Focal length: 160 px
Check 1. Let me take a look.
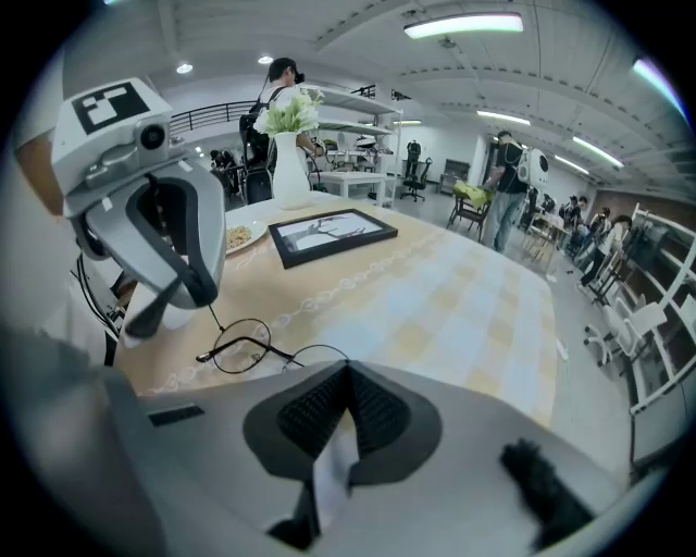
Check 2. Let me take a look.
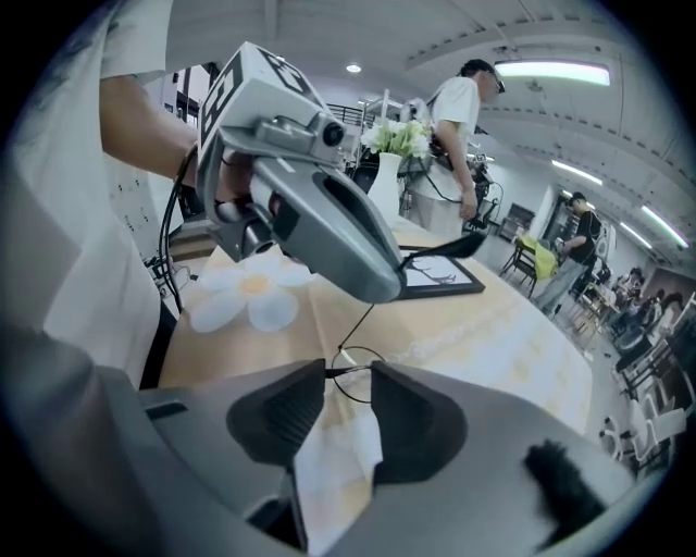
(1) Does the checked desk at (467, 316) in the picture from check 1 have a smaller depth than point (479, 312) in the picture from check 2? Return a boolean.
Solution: true
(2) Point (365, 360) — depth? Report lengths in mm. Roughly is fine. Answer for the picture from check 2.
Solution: 148 mm
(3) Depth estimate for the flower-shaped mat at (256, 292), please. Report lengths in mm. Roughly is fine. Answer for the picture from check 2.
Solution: 201 mm
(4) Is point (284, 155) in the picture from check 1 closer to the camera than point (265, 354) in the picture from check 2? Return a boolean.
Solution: false
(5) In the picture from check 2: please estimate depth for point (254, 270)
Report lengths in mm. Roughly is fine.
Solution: 239 mm
